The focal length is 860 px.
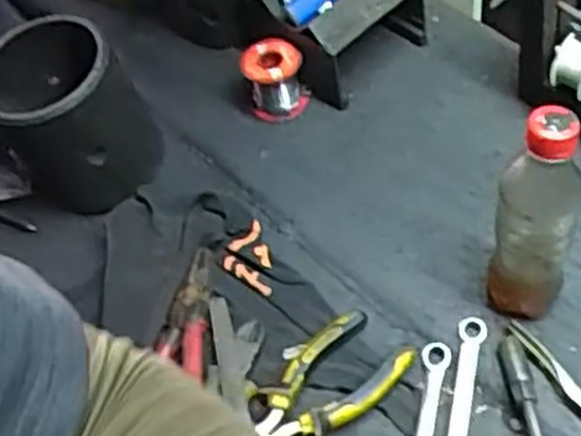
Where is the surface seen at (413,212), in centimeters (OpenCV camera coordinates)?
(10.0, -0.5, 69.4)

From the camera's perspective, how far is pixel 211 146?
0.784 metres

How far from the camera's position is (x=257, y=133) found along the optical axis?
0.788 metres

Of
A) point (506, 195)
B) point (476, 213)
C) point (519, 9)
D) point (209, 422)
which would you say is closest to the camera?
point (209, 422)

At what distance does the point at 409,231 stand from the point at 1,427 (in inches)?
17.52

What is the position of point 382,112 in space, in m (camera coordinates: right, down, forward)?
(0.082, -0.095, 0.762)

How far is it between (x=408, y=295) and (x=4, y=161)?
15.59 inches

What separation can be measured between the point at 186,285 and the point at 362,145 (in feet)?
0.636

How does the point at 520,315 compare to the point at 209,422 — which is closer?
the point at 209,422

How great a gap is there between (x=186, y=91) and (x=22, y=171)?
173 mm

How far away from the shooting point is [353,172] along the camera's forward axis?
72.6 cm

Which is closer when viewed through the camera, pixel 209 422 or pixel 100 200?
pixel 209 422

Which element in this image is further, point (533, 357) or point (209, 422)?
point (533, 357)

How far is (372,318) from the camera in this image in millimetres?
657

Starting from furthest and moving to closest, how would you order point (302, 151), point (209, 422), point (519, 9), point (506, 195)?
point (519, 9) → point (302, 151) → point (506, 195) → point (209, 422)

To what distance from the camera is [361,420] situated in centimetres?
60.7

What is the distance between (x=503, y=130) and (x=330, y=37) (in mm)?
170

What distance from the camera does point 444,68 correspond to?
2.583ft

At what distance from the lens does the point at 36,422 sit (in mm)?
297

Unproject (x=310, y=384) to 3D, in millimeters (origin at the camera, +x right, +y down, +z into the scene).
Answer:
(15, 120, 627)

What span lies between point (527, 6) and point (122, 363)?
1.108 m

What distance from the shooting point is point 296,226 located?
0.710 metres

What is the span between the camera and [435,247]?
0.677m
